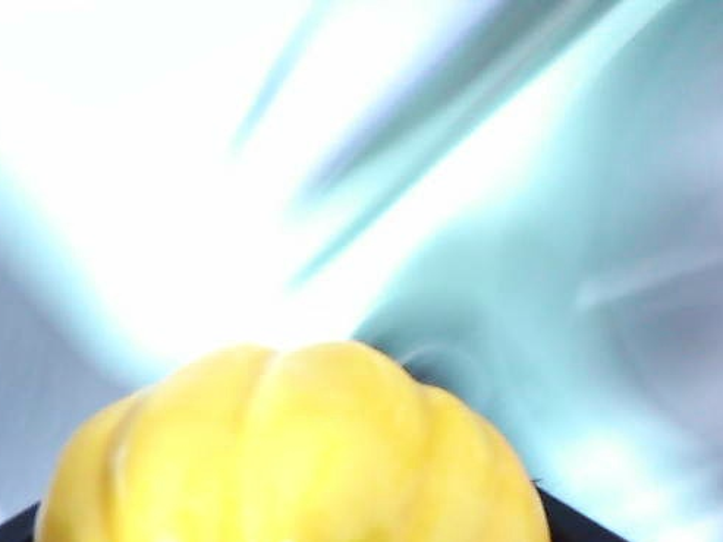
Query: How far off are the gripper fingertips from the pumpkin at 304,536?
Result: 4.4cm
